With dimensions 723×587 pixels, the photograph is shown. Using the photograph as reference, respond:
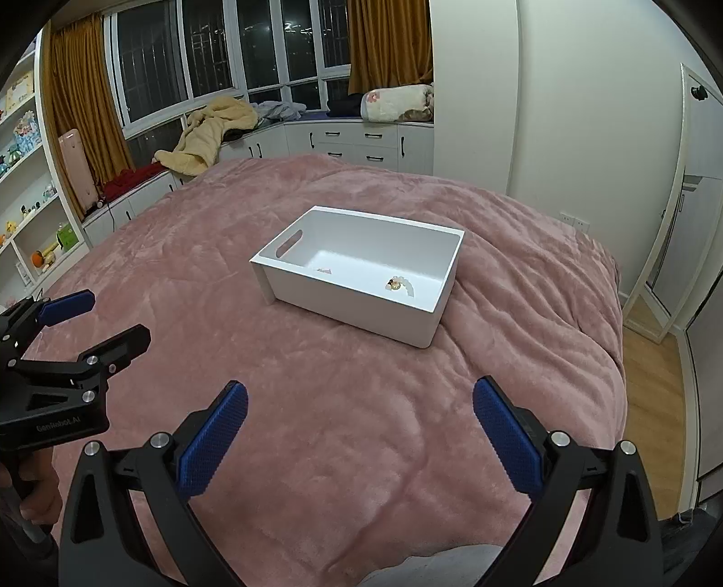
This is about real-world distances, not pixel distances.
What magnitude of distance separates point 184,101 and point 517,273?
2703mm

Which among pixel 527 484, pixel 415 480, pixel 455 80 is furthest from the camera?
pixel 455 80

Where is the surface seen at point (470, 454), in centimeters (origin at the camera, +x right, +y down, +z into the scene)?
(11.6, 17.1, 24.3)

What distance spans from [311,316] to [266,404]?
0.163m

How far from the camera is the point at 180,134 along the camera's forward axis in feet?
5.734

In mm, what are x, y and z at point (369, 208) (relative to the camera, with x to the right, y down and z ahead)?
(21, -216, 683)

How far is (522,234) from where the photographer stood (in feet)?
1.774

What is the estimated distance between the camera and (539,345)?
33.1 centimetres

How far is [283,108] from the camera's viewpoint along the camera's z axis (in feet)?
6.198

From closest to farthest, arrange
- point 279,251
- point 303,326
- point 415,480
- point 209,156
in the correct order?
point 415,480, point 303,326, point 279,251, point 209,156

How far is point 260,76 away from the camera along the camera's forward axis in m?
2.080

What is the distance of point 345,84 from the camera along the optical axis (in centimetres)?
205.4

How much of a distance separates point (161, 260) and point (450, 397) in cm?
69.9

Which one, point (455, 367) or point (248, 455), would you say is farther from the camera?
point (455, 367)

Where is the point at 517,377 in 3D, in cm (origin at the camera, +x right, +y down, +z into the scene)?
(20.0, 10.7, 30.4)

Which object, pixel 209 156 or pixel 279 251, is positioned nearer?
pixel 279 251

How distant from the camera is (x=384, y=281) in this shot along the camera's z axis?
0.492 meters

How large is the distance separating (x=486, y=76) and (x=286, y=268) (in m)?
1.154

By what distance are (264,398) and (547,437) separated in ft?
1.145

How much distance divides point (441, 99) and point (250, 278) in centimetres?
113.0

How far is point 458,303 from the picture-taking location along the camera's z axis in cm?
43.1

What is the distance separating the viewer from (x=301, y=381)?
35.6 cm

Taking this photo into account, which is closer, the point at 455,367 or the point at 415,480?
the point at 415,480
